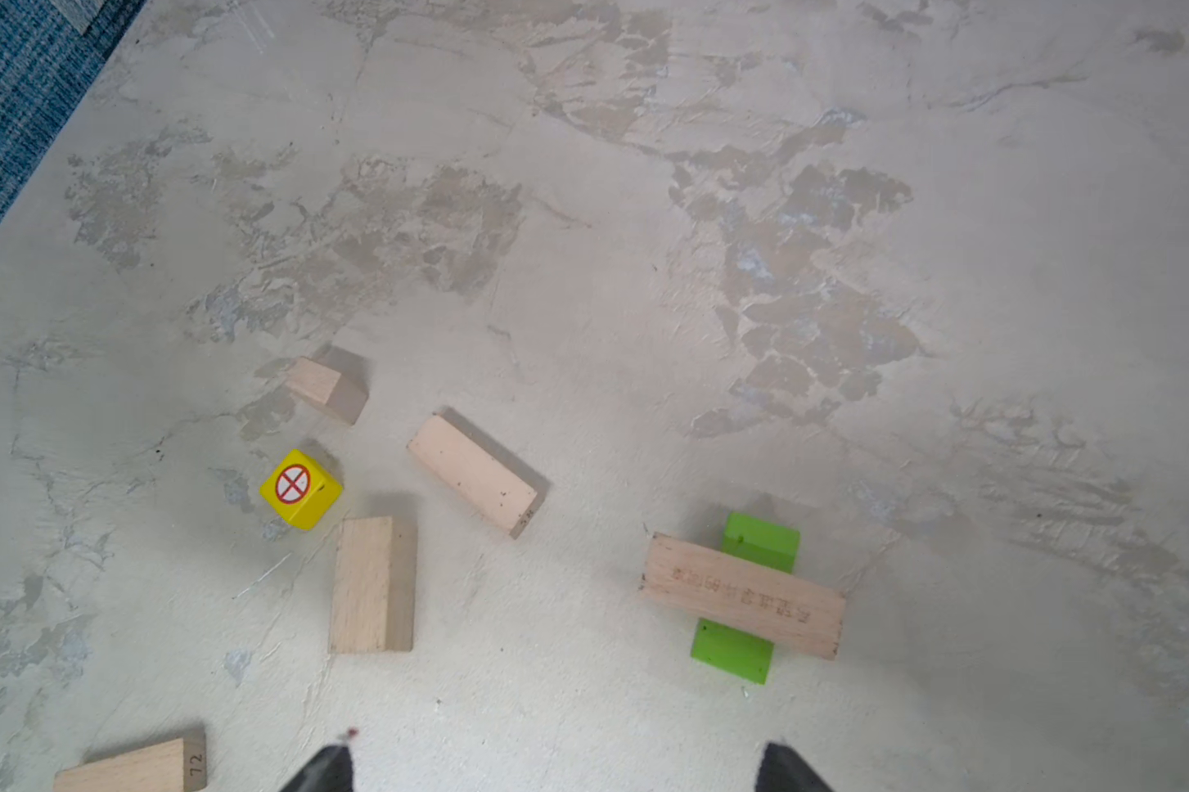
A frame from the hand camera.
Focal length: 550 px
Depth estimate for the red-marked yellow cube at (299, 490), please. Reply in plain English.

The distance between the lens and the red-marked yellow cube at (299, 490) is 0.295 m.

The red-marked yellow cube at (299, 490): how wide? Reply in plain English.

A gripper closing on the red-marked yellow cube at (299, 490) needs an opening of about 0.034 m.

